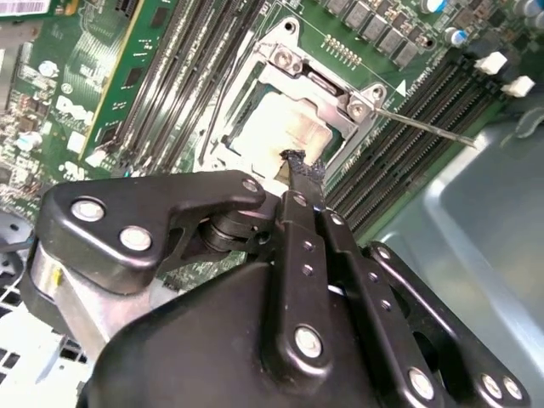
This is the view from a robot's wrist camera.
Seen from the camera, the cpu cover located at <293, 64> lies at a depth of 6 inches.
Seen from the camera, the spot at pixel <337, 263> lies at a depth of 4 inches.
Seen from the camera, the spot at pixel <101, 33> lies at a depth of 6 inches.
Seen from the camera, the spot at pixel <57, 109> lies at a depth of 7 inches.
